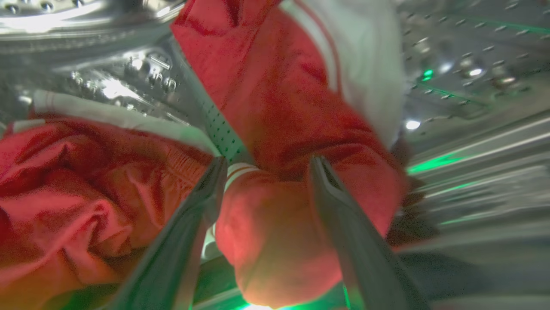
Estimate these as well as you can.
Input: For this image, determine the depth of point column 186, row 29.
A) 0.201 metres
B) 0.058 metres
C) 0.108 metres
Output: A
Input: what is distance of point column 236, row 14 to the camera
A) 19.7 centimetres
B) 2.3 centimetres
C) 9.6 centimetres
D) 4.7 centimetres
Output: A
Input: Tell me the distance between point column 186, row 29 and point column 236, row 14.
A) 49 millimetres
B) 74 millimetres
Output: A
